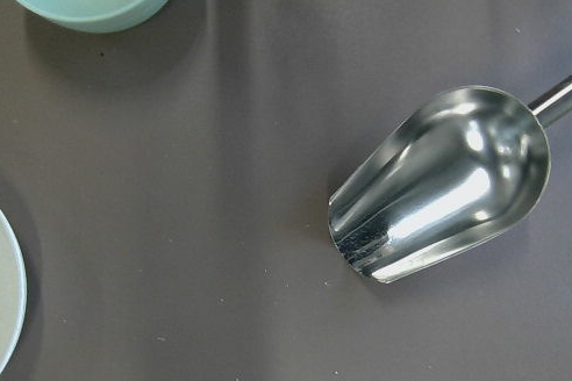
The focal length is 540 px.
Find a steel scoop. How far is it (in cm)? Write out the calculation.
Position in the image: (445, 187)
Edge pixels: (467, 87), (543, 189)
Apparent size = √((543 − 467)² + (189 − 87)²) = 127 px
Actual size ≈ 8.1 cm
Depth = focal length × actual size ÷ apparent size = 540 × 8.1 ÷ 127 = 34.4 cm
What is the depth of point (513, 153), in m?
0.347
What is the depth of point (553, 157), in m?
0.378
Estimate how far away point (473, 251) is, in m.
0.378
